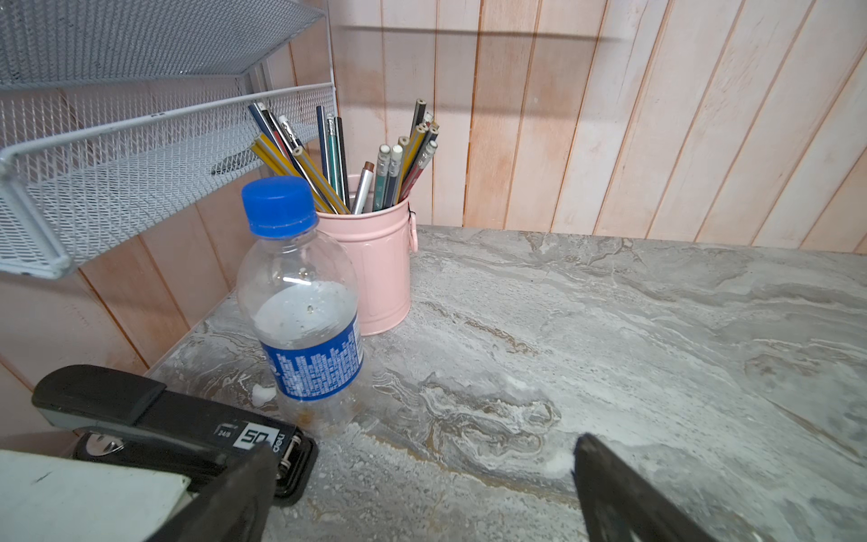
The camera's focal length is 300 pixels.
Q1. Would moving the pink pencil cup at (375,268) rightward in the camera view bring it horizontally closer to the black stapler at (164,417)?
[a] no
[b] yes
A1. a

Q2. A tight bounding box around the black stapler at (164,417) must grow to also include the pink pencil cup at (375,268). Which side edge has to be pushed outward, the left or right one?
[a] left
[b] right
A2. b

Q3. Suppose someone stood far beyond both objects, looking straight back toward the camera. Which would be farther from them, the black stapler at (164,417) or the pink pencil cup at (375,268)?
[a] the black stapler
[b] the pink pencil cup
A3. a

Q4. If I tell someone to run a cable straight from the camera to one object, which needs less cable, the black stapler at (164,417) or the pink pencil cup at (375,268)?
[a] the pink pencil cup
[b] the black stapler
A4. b

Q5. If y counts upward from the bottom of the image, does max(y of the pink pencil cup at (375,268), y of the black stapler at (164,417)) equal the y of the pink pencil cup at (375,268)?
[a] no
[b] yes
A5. b

